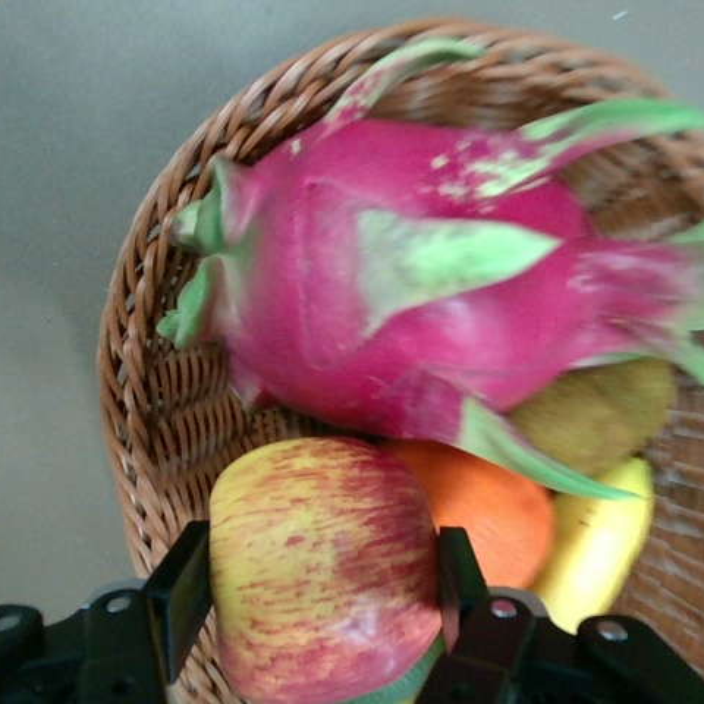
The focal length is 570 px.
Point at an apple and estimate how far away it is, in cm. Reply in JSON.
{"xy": [323, 534], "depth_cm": 13.3}
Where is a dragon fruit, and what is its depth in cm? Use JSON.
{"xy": [402, 277], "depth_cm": 12.6}
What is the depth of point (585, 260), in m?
0.149
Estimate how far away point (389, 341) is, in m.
0.139
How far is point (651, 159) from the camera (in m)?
0.188
